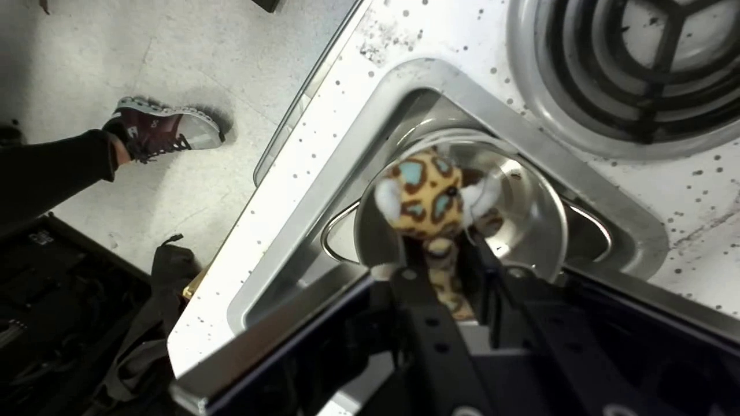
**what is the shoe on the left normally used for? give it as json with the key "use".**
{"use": "wearing on a foot"}

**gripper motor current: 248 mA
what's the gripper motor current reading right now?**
the gripper motor current is 248 mA.

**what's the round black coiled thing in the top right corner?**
a stove burner

**How far from the point at 716,327 is the point at 151,204? Report lengths in centimetres. Reply in plain English.**
Around 105.1 centimetres, point to point.

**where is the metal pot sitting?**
the metal pot is sitting in the sink.

